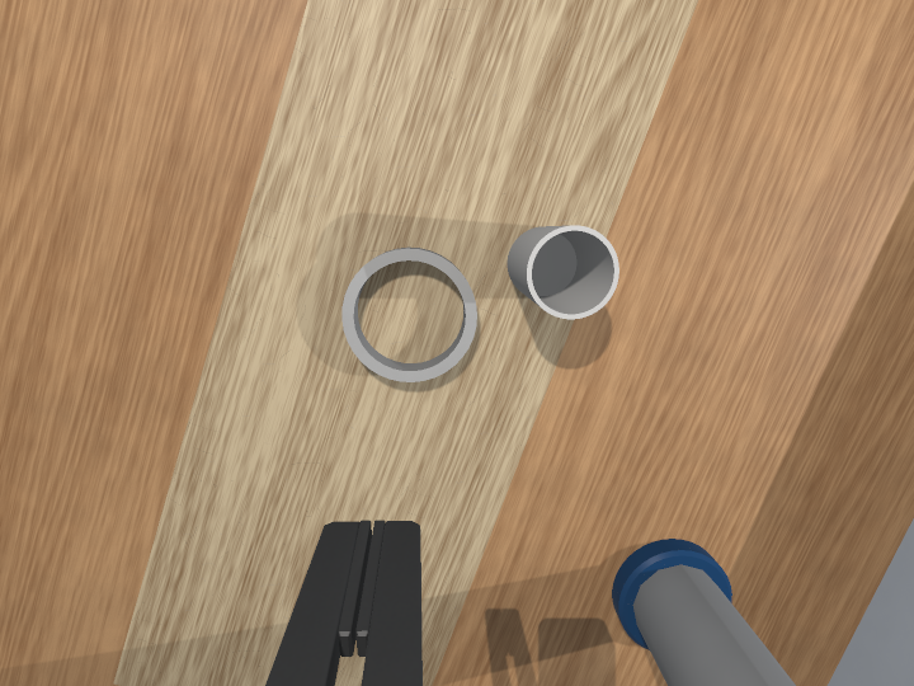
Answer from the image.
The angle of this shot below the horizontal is 79 degrees.
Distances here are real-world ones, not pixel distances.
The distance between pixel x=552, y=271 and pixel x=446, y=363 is 100 mm.
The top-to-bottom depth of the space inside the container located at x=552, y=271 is 84 mm.
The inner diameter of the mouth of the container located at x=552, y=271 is 47 mm.
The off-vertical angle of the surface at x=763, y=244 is 90 degrees.
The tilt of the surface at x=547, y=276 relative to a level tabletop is 0 degrees.
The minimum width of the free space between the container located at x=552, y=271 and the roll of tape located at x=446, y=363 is 29 mm.
